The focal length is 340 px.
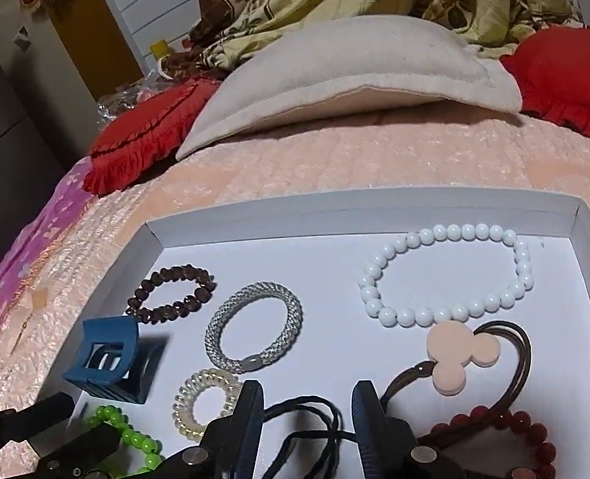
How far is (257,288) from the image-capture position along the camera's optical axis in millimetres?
208

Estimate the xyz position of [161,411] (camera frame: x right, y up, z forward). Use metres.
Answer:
(-0.079, -0.096, 0.166)

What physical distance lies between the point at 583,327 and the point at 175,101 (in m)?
0.56

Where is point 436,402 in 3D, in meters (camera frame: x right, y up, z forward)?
(0.062, -0.068, 0.124)

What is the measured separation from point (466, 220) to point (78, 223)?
549 mm

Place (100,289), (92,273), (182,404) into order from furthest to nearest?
(92,273), (100,289), (182,404)

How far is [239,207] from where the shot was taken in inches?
9.79

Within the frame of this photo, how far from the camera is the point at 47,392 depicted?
0.561ft

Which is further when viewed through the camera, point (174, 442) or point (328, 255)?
point (328, 255)

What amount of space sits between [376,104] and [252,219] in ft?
0.66

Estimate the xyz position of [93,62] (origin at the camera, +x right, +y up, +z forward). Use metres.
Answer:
(-0.848, 0.816, 1.127)

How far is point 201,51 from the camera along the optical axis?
0.89 meters

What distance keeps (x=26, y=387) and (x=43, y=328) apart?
75 millimetres

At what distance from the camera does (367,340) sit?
0.528 feet

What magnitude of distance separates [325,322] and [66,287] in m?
0.32

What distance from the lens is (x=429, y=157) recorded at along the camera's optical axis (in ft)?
0.90

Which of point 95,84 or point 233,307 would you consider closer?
point 233,307

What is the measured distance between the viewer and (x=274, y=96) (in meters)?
0.38

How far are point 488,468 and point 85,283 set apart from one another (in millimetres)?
365

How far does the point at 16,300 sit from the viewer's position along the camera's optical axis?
383 mm

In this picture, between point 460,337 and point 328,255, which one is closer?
point 460,337

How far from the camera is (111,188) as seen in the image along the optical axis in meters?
0.50

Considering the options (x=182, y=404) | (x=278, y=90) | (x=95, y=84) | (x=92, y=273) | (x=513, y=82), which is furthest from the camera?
(x=95, y=84)
